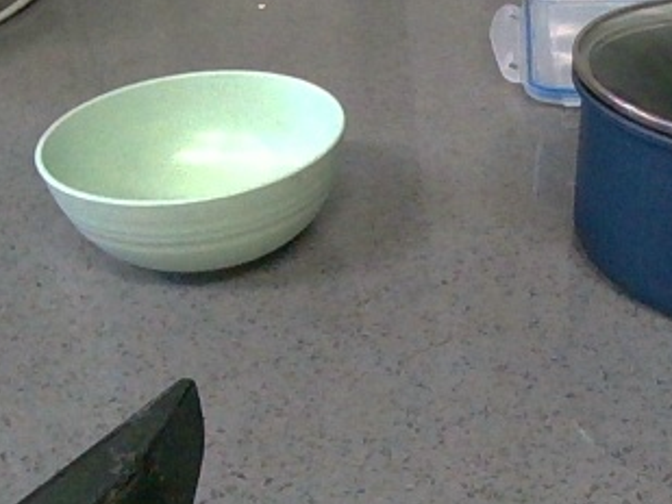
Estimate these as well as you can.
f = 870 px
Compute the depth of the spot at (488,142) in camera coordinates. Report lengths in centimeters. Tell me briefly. 48.5 cm from the camera.
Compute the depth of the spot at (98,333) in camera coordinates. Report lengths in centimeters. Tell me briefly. 36.8 cm from the camera.
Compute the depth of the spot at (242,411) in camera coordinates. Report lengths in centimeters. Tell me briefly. 32.1 cm from the camera.
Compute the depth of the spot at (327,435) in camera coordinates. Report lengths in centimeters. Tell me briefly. 30.7 cm from the camera.
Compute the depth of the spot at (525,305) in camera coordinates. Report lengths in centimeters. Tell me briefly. 35.6 cm from the camera.
